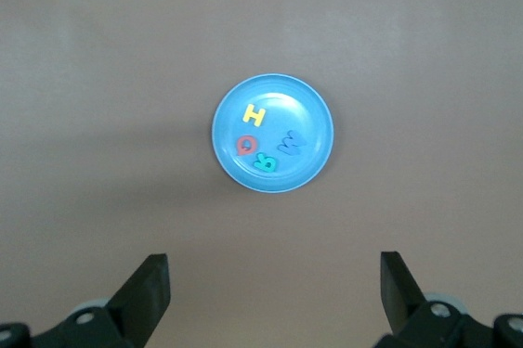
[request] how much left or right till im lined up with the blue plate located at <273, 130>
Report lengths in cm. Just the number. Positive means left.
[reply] 2.8
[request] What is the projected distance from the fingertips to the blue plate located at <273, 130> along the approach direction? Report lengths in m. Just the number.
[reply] 0.446
